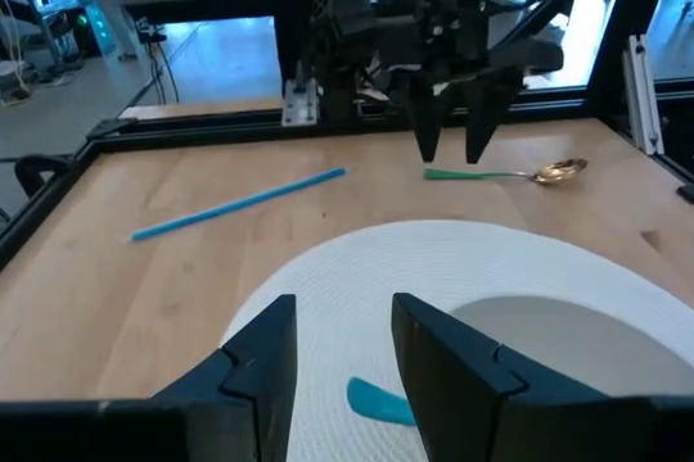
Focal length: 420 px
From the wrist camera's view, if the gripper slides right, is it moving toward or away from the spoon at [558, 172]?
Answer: toward
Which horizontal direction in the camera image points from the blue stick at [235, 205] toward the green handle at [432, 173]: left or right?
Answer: right
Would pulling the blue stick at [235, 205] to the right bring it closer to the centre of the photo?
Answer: yes
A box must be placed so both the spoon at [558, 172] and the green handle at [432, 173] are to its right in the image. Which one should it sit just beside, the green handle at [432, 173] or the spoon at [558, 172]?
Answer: the green handle
